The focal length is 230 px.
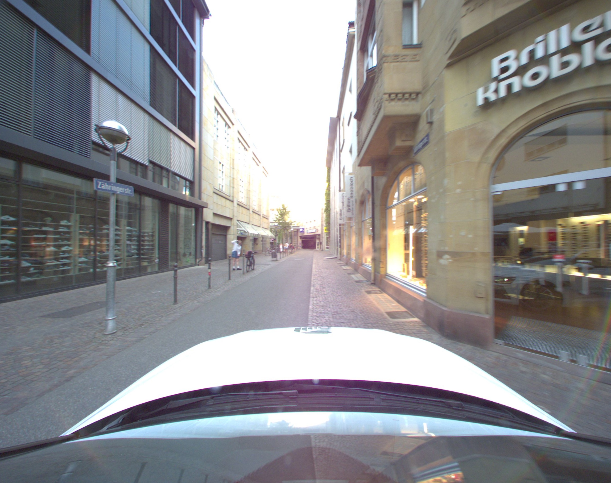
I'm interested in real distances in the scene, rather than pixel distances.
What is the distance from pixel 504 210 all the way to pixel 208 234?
777 inches

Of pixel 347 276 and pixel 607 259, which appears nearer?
pixel 607 259

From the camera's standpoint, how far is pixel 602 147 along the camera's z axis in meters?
3.99

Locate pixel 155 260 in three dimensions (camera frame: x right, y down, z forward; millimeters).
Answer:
(-7577, 993, 11265)

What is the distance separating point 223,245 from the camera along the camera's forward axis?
839 inches

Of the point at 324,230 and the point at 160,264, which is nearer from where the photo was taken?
the point at 160,264

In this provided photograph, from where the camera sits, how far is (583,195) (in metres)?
6.76

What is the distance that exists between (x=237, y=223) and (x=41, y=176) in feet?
54.6

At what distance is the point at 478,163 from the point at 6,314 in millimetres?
9496

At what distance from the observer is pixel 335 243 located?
77.4 feet

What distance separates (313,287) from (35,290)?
808cm

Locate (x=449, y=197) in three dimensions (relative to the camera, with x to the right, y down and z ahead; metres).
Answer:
(2.18, -0.66, 3.57)

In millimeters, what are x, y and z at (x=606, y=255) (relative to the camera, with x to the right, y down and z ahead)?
(3383, 175, 2604)

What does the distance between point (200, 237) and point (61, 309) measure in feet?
33.3

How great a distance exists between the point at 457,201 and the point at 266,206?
34829 millimetres

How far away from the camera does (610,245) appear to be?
2.58m

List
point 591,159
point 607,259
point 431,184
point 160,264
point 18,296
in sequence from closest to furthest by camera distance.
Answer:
1. point 607,259
2. point 431,184
3. point 591,159
4. point 18,296
5. point 160,264

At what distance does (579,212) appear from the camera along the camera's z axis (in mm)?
6904

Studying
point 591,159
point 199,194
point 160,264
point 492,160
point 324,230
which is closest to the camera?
point 492,160

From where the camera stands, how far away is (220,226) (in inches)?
793

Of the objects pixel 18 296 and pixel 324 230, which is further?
pixel 324 230

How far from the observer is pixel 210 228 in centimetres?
1721

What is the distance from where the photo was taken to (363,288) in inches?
293
